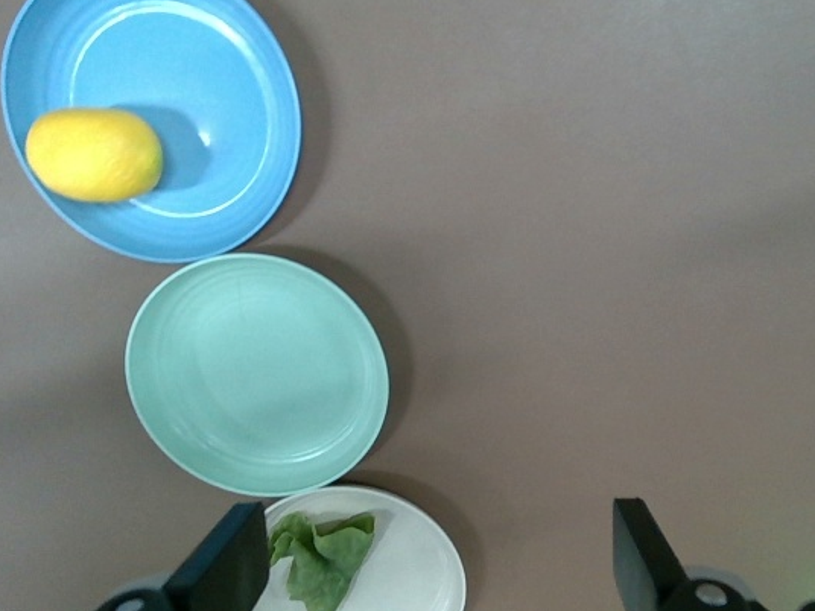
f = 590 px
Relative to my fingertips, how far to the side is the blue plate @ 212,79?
Left 6.8 in.
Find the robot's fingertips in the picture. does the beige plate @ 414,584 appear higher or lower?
Lower.
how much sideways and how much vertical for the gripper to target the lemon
Left 9.4 in; up 4.9 in.
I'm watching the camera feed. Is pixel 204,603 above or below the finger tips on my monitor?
Below.
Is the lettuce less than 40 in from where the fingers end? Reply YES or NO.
YES.
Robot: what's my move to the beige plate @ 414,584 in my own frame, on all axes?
Left 1.7 in; down 9.1 in; forward 12.6 in.
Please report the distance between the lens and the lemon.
14.9 in.
